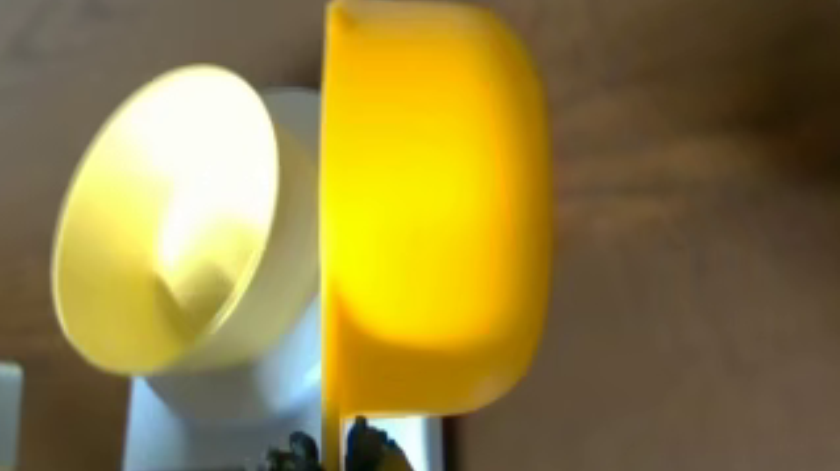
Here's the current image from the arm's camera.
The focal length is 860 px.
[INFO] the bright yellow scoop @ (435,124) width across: 2.8 centimeters
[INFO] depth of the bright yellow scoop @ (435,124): 10.2 centimeters
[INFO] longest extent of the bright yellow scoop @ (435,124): 5.3 centimeters
